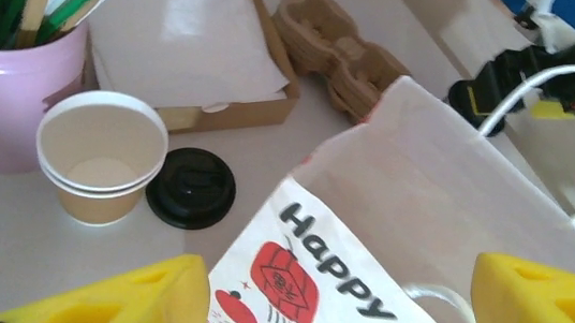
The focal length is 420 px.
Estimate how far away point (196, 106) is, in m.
0.427
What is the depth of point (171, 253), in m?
0.389
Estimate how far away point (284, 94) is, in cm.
52.0
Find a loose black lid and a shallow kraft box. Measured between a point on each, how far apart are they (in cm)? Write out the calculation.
Loose black lid: at (191, 188), depth ≈ 41.3 cm
Shallow kraft box: at (182, 49), depth ≈ 48.7 cm
Difference across the image ≈ 15.2 cm
Depth difference = 48.7 − 41.3 = 7.4 cm
Distance = √(difference across the image² + depth difference²) = √(15.2² + 7.4²) = 16.9 cm
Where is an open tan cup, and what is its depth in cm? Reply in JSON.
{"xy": [102, 158], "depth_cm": 33.9}
